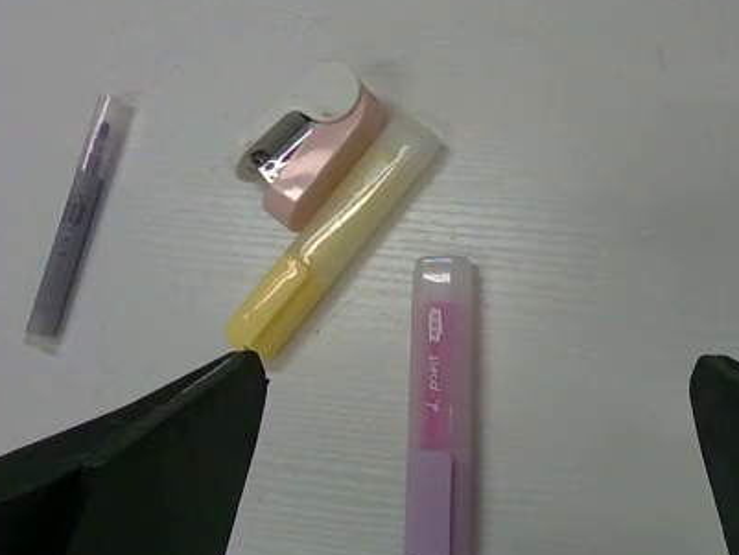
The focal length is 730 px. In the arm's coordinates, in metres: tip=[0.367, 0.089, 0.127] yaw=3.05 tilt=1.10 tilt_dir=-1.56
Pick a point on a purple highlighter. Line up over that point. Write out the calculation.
Purple highlighter: at (435, 472)
Going straight down, the gripper lands at: (548, 402)
Gap right in the image ≈ -0.039 m
Gap up in the image ≈ -0.024 m
Image right, in the arm's axes = (cos(yaw), sin(yaw)) = (cos(3.05), sin(3.05)) = (-0.996, 0.091)
Image up, in the arm's axes = (-sin(yaw), cos(yaw)) = (-0.091, -0.996)
Move = gap right × image right + gap up × image up = -0.039 × (-0.996, 0.091) + (-0.024) × (-0.091, -0.996) = (0.041, 0.020) m
Target = tip + move = (0.367, 0.089) + (0.041, 0.020) = (0.408, 0.109) m
Length of the move = √(0.041² + 0.020²) = 0.046 m
Lined up before the move (within 0.02 m)? 0.046 ≥ 0.02, so no
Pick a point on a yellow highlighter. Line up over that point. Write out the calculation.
Yellow highlighter: at (365, 196)
Going straight down, the gripper lands at: (548, 402)
Gap right in the image ≈ -0.069 m
Gap up in the image ≈ 0.082 m
Image right, in the arm's axes = (cos(yaw), sin(yaw)) = (cos(3.05), sin(3.05)) = (-0.996, 0.091)
Image up, in the arm's axes = (-sin(yaw), cos(yaw)) = (-0.091, -0.996)
Move = gap right × image right + gap up × image up = -0.069 × (-0.996, 0.091) + 0.082 × (-0.091, -0.996) = (0.061, -0.088) m
Target = tip + move = (0.367, 0.089) + (0.061, -0.088) = (0.428, 0.001) m
Length of the move = √(0.061² + (-0.088)²) = 0.107 m
Lined up before the move (within 0.02 m)? 0.107 ≥ 0.02, so no
